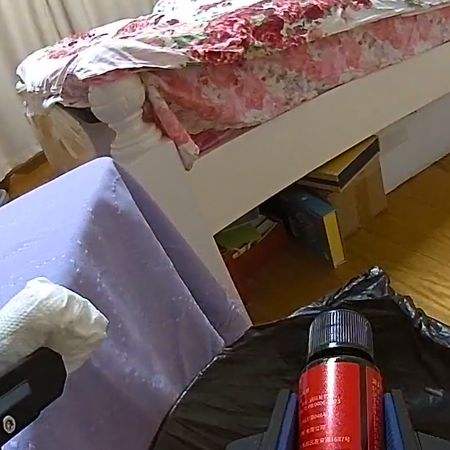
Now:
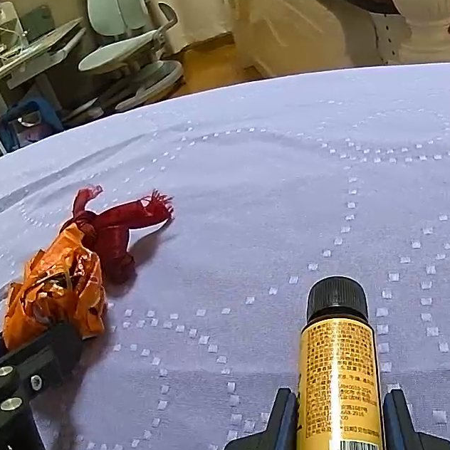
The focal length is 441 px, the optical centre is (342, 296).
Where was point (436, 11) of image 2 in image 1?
[124, 110]
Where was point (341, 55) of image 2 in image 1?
hidden
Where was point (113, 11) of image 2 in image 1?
out of view
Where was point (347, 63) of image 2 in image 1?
hidden
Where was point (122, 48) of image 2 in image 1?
out of view
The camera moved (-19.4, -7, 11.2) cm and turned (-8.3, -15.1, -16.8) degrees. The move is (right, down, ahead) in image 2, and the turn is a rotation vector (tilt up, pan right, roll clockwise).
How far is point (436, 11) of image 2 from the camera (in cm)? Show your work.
Match in image 1: (124, 110)
Lens distortion: too large to triangulate
Depth by eye: about 46.9 cm
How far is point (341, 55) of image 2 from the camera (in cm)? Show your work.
Match in image 1: hidden, so can't triangulate
Depth by eye: about 79.1 cm
